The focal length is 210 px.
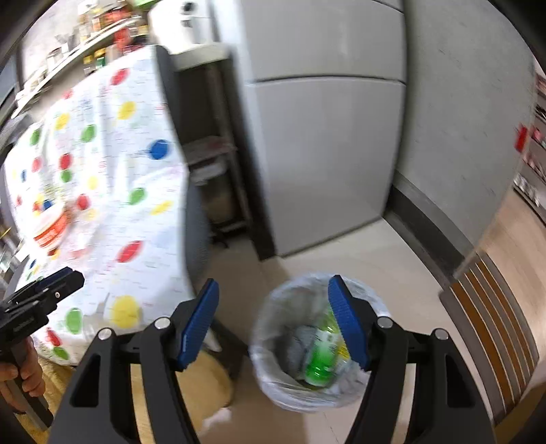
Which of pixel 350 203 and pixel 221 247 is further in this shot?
pixel 221 247

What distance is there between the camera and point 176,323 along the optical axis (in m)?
0.075

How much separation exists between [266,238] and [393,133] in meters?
0.637

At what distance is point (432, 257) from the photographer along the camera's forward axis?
0.686 meters

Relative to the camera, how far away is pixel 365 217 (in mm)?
822

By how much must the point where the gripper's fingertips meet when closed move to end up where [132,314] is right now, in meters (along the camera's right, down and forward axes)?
(-0.171, 0.065, 0.070)

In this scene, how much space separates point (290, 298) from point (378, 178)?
560mm

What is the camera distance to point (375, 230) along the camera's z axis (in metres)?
0.838

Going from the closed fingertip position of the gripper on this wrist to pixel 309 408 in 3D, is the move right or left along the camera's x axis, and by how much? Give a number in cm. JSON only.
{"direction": "right", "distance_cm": 6.3}

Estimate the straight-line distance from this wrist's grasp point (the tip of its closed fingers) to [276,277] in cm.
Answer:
63.1

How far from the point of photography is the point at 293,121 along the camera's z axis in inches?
18.00

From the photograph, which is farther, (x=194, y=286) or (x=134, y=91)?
(x=134, y=91)

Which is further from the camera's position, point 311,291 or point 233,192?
point 233,192

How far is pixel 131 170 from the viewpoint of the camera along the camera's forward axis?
1.271ft

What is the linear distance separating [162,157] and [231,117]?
270mm

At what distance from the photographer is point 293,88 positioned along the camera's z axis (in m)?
0.399

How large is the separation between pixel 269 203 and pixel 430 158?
1.990ft

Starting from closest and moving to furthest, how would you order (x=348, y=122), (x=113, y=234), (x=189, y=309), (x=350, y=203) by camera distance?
(x=189, y=309) < (x=113, y=234) < (x=348, y=122) < (x=350, y=203)

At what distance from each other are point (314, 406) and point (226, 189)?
690mm

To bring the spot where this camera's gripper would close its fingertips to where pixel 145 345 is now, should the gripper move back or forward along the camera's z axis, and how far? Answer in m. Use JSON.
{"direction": "back", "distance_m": 0.071}

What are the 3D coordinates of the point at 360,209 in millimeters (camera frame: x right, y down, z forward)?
(343, -81, 775)

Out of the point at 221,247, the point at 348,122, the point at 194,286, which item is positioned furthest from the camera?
the point at 221,247

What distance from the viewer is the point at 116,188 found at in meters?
0.387

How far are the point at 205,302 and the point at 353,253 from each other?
2.503 feet

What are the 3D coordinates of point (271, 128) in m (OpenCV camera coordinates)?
(-0.002, -0.239, 0.454)

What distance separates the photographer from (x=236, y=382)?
0.504 meters

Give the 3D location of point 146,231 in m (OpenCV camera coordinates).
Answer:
(-0.198, 0.002, 0.290)
